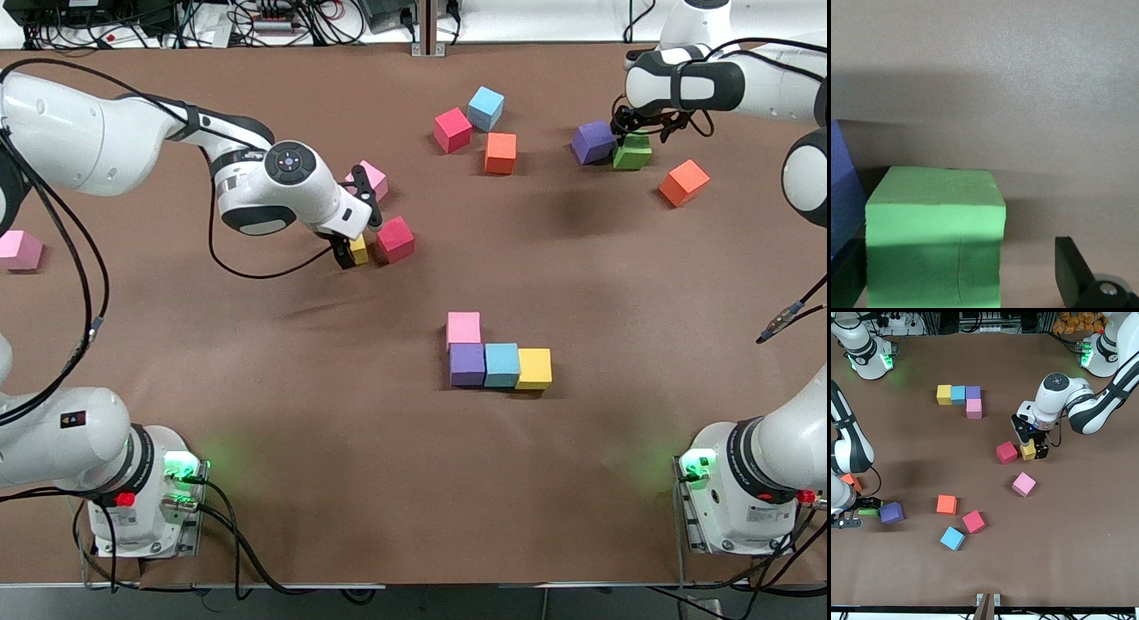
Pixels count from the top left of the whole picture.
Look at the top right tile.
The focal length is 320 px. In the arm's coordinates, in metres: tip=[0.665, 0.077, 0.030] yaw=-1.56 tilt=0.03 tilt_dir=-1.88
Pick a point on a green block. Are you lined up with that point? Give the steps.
Green block: at (935, 253)
Where the gripper would land: (961, 243)
Error right in the picture: about -0.011 m
Error up in the picture: about 0.008 m, ignoring height (the point only appears below the landing spot because of the viewpoint)
Picture right, in the arm's axes = (cos(yaw), sin(yaw)) = (cos(-1.56), sin(-1.56)) = (0.011, -1.000)
Picture up, in the arm's axes = (-sin(yaw), cos(yaw)) = (1.000, 0.011)
Move = error right * picture right + error up * picture up = -0.011 * (0.011, -1.000) + 0.008 * (1.000, 0.011) = (0.008, 0.011) m
Target = tip + move = (0.665, 0.077) + (0.008, 0.011) = (0.673, 0.088) m
Length of the move = sqrt(0.008^2 + 0.011^2) = 0.014 m
Lined up (within 0.02 m)? 0.014 < 0.02, so yes
